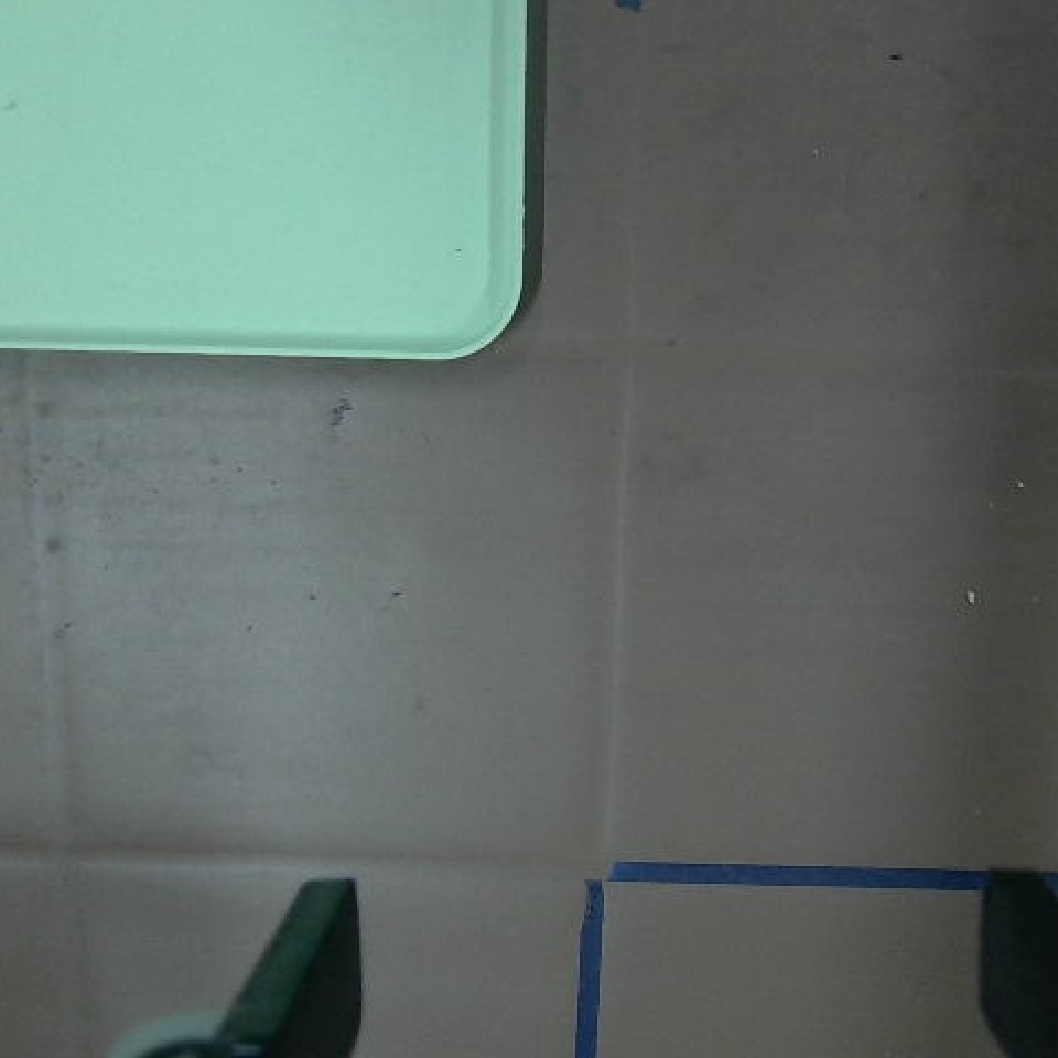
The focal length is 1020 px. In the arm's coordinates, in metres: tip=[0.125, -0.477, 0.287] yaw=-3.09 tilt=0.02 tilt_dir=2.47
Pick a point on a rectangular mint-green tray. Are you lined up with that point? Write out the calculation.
Rectangular mint-green tray: pixel (287, 177)
Going straight down, the gripper lands at: (613, 589)
Gap right in the image ≈ -0.128 m
Gap up in the image ≈ 0.174 m
Image right, in the arm's axes = (cos(yaw), sin(yaw)) = (cos(-3.09), sin(-3.09)) = (-0.999, -0.052)
Image up, in the arm's axes = (-sin(yaw), cos(yaw)) = (0.052, -0.999)
Move = gap right × image right + gap up × image up = -0.128 × (-0.999, -0.052) + 0.174 × (0.052, -0.999) = (0.137, -0.167) m
Goal = tip + move = (0.125, -0.477) + (0.137, -0.167) = (0.262, -0.644) m
Distance to move = √(0.137² + (-0.167)²) = 0.216 m
Lined up (within 0.02 m)? 0.216 ≥ 0.02, so no
